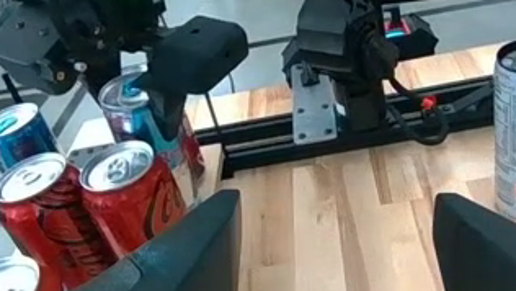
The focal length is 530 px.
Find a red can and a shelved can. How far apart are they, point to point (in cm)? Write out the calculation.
Red can: at (131, 192), depth ~ 35.8 cm
Shelved can: at (15, 134), depth ~ 43.1 cm
Difference across the image ~ 12.3 cm
Depth difference = 43.1 - 35.8 = 7.3 cm
Total distance = sqrt(difference across the image**2 + depth difference**2) = sqrt(12.3**2 + 7.3**2) = 14.3 cm
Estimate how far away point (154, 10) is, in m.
0.36
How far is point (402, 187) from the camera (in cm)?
54.2
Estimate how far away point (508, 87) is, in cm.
40.5
